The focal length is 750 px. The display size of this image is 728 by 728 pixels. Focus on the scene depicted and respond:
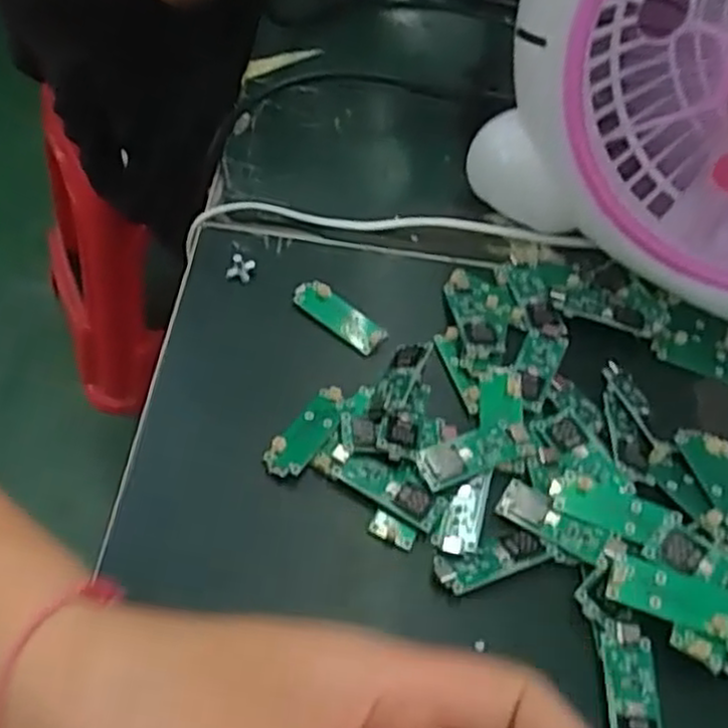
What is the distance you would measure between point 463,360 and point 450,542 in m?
0.096

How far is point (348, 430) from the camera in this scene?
330 millimetres

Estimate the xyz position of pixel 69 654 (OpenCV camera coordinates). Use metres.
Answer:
(-0.069, 0.068, 0.171)

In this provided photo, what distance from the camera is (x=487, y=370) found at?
0.360 meters

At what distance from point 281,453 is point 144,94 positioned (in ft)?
1.776

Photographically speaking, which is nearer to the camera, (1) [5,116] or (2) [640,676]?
(2) [640,676]

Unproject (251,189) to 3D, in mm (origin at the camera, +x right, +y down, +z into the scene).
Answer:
(-64, -98, 425)

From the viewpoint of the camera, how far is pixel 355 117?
48.6 cm

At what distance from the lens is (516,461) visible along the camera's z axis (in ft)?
1.096

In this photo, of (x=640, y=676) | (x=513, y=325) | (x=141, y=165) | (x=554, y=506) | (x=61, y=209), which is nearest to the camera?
(x=640, y=676)

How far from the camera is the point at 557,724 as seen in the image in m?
0.171

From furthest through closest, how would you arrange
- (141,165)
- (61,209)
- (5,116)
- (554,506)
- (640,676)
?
(5,116)
(61,209)
(141,165)
(554,506)
(640,676)

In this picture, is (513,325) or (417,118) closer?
(513,325)

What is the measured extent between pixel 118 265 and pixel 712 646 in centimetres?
93.4

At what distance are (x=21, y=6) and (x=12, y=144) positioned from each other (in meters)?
0.785

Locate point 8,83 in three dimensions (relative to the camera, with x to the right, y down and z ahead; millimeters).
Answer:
(-693, -547, 1428)

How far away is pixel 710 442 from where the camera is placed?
0.349 metres

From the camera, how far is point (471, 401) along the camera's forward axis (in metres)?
0.355

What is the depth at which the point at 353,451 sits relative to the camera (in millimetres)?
325

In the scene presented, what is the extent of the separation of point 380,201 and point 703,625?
258 mm

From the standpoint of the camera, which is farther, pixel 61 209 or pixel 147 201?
pixel 61 209

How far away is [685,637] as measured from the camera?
287 millimetres

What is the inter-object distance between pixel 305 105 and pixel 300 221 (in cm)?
10.8
